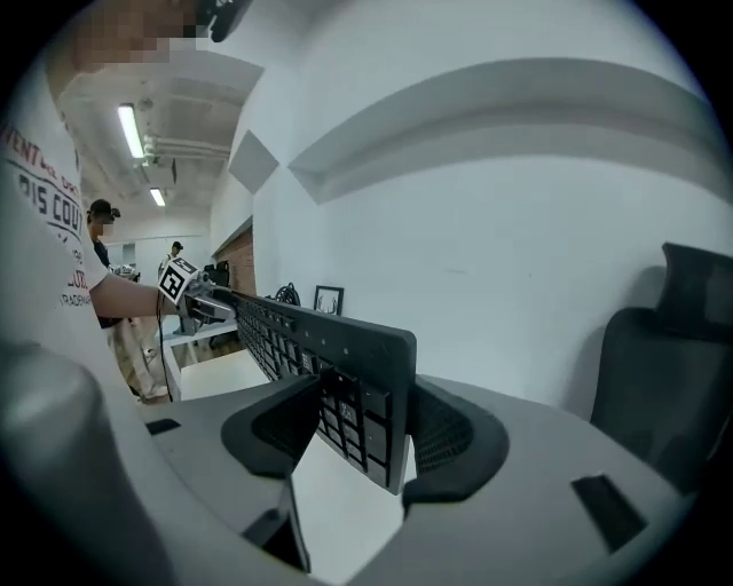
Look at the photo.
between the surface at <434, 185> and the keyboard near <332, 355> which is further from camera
the surface at <434, 185>
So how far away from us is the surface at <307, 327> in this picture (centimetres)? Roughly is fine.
12 cm
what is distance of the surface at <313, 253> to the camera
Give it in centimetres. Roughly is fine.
76 cm
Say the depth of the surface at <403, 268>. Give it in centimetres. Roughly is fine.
52 cm
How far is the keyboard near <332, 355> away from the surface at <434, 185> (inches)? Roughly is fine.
20 in
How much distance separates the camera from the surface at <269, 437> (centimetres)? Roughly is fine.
6 cm
